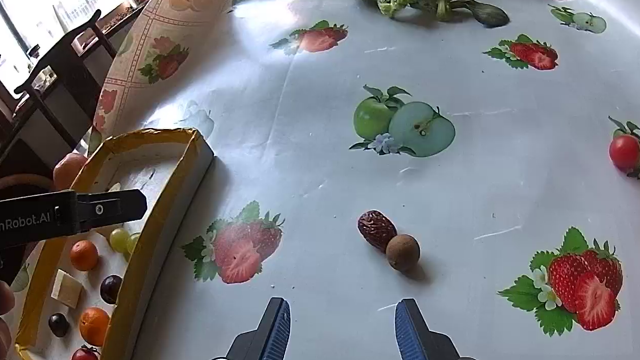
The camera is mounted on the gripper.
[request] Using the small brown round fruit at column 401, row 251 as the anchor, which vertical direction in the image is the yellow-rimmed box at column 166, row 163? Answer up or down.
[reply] up
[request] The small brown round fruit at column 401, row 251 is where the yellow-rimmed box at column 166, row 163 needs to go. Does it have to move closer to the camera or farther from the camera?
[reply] closer
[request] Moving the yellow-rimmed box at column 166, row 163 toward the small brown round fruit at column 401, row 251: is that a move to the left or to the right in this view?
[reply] right
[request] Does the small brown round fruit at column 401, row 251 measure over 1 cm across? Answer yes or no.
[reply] yes
